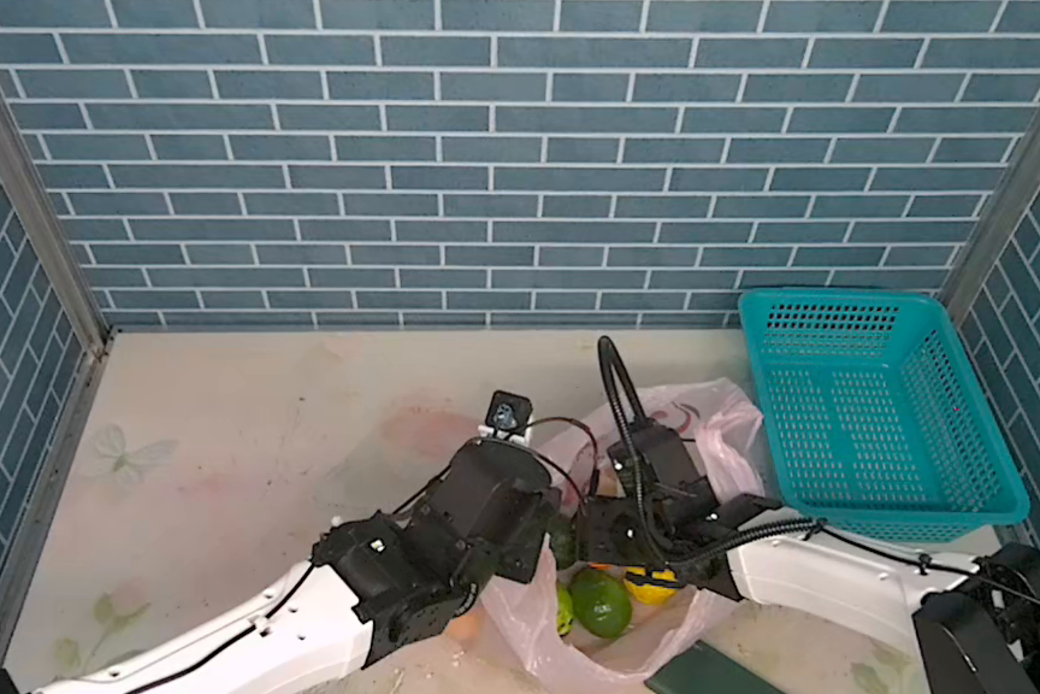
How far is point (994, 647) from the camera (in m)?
0.49
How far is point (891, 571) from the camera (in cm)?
56.0
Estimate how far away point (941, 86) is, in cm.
100.2
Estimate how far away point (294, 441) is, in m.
1.12
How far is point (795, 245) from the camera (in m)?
1.17
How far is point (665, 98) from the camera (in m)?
1.01
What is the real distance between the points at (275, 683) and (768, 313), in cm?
86.7
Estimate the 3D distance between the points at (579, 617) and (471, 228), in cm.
51.8
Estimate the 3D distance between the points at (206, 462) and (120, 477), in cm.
10.3
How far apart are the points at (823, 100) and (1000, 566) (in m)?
0.67
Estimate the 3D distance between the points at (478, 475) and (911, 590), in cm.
27.2
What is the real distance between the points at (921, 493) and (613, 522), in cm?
46.0
